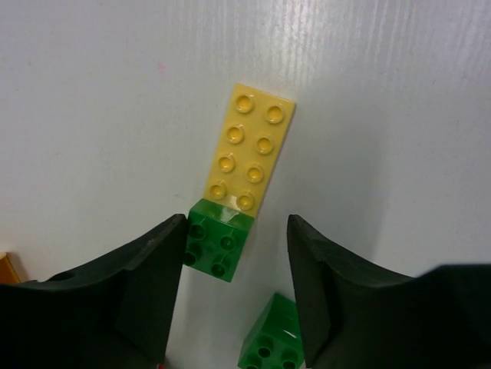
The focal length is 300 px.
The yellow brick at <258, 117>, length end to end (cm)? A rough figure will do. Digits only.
6
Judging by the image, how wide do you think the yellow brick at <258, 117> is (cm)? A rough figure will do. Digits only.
3
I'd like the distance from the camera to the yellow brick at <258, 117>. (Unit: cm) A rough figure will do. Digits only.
15
